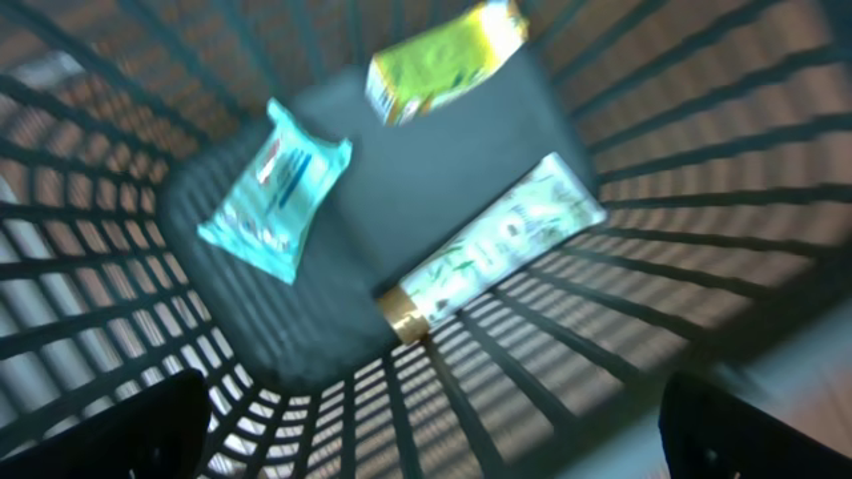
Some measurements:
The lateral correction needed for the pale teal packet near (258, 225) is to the left.
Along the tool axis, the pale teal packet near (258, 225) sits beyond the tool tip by twenty-five centimetres.
